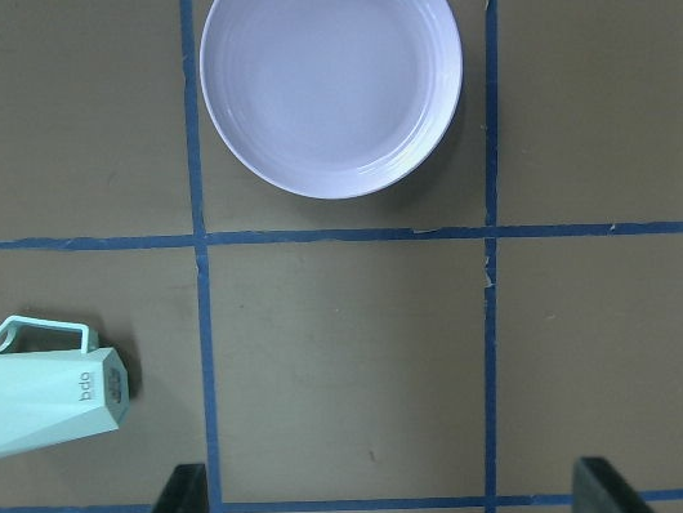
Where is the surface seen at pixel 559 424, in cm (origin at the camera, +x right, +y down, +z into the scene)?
(19.2, 14.8, 52.3)

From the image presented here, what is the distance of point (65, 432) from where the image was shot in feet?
1.499

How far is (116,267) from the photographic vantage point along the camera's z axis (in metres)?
0.504

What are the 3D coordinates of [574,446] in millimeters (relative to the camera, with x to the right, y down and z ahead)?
(205, 168, 526)

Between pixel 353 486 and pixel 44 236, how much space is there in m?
0.343

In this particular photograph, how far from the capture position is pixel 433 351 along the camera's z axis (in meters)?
0.515

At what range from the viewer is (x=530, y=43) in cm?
48.3

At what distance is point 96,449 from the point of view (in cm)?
52.4

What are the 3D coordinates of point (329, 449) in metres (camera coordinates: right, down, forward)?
(-0.011, 0.170, 0.525)

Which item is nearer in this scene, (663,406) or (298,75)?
(298,75)

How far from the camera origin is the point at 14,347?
0.507 meters

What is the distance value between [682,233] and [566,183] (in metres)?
0.109

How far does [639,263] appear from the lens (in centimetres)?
50.6

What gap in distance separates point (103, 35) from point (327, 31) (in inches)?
7.12

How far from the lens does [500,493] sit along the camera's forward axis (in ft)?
1.741

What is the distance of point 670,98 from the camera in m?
0.489

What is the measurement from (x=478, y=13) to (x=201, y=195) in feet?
0.884

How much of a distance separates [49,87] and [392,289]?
12.89 inches

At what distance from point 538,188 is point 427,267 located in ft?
0.370
